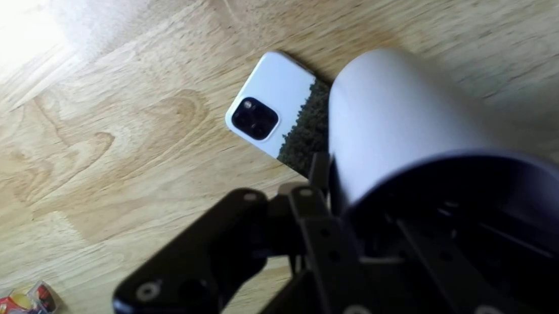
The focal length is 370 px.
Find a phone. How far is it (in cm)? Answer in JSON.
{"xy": [277, 113], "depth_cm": 28.0}
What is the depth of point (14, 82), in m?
0.317
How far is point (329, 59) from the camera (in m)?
0.266
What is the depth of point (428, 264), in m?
0.087
